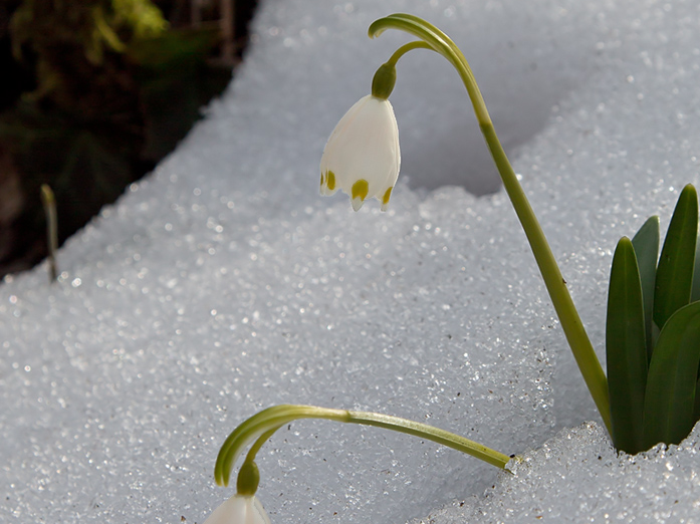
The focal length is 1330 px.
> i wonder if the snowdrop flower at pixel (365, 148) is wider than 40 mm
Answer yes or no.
no
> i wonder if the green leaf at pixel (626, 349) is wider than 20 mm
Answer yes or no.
no
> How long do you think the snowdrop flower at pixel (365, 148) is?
roughly 33 mm
